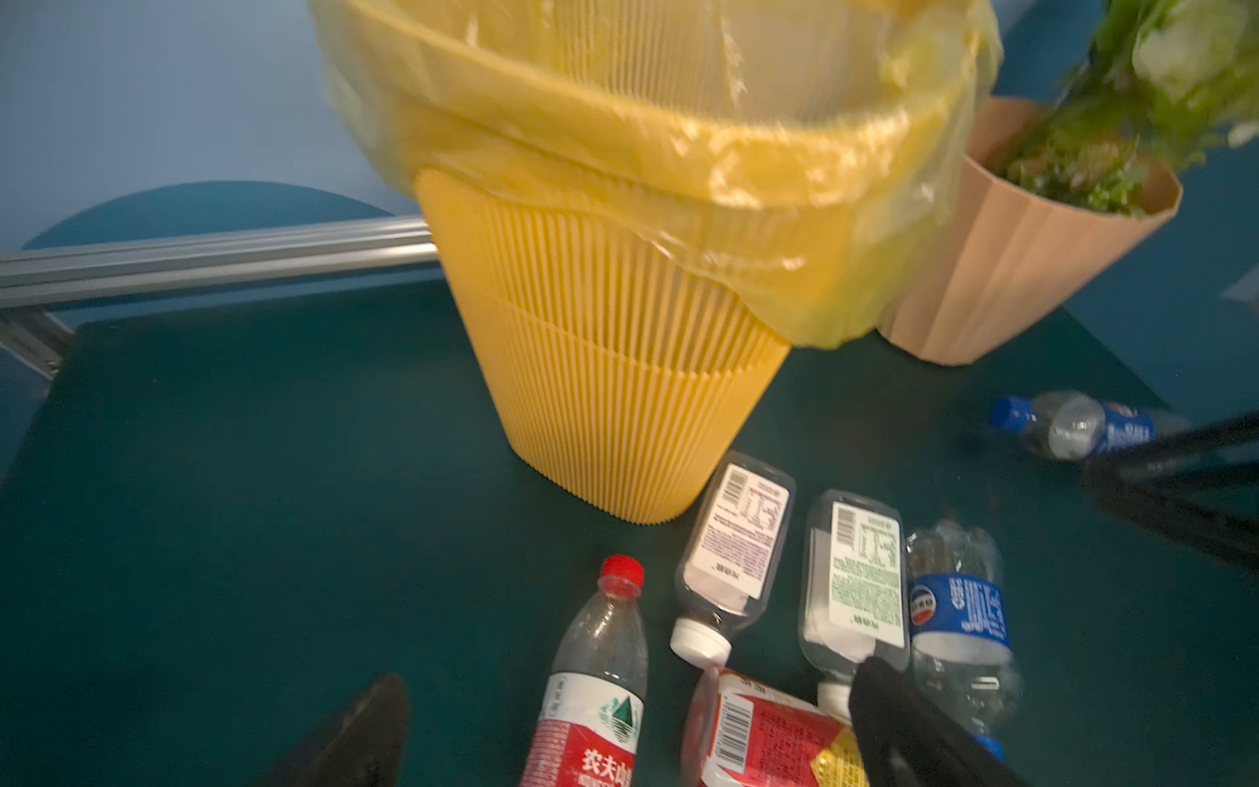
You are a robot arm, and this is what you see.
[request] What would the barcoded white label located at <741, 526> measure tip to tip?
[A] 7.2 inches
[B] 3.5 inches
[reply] B
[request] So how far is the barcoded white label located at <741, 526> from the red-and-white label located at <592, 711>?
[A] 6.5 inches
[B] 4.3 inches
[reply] A
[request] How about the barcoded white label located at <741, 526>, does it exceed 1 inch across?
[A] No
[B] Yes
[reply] B
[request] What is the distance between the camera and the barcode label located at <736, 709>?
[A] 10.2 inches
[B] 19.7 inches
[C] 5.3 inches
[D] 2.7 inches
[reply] A
